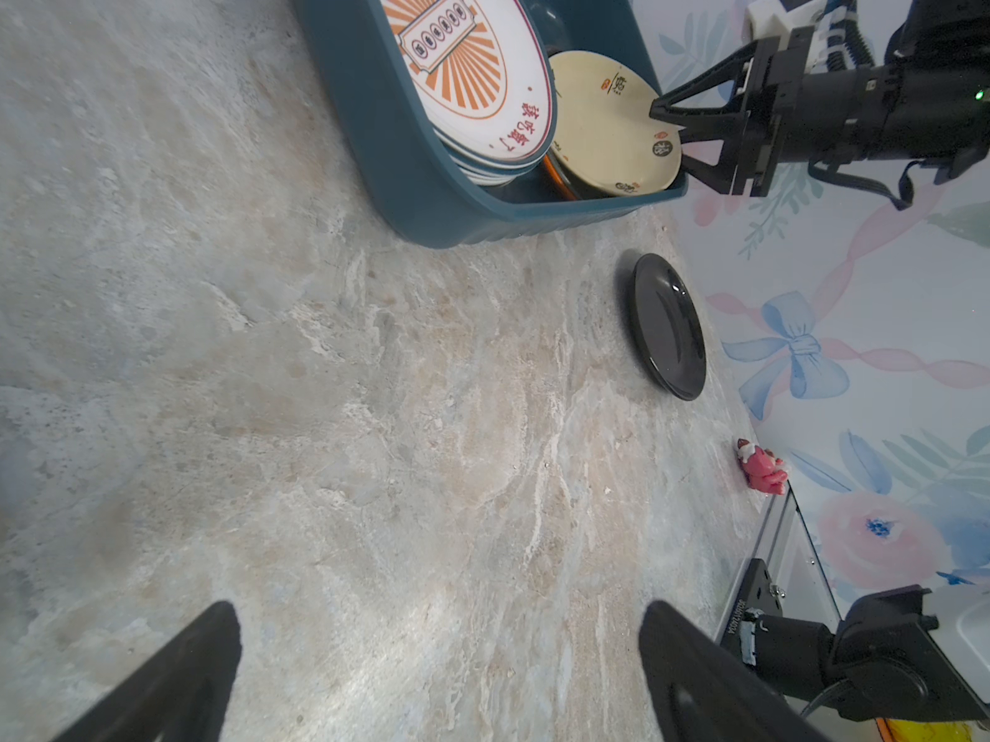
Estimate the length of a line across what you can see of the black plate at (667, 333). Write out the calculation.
Physical size ≈ 14.7 cm
Edge pixels: (644, 256), (689, 400)
Size in the image = √((689 - 644)² + (400 - 256)²) = 151 px
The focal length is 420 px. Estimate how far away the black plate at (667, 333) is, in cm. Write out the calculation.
Distance from the camera = focal length · physical size / size in the image = 420 · 14.7 / 151 = 40.9 cm
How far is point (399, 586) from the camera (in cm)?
20.8
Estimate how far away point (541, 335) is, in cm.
32.3
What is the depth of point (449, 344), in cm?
26.3
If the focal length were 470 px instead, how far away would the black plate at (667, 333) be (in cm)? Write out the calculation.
Distance from the camera = focal length · physical size / size in the image = 470 · 14.7 / 151 = 45.8 cm
